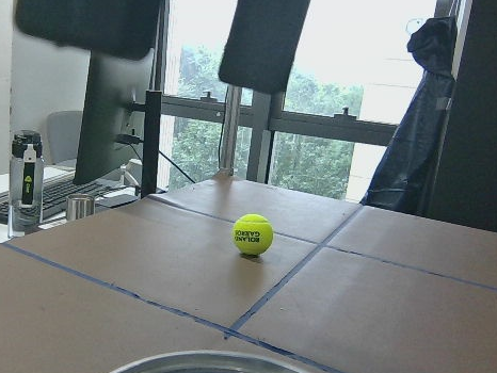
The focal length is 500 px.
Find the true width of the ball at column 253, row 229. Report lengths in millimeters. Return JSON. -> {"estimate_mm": 64}
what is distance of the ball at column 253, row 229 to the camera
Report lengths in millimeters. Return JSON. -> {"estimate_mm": 799}
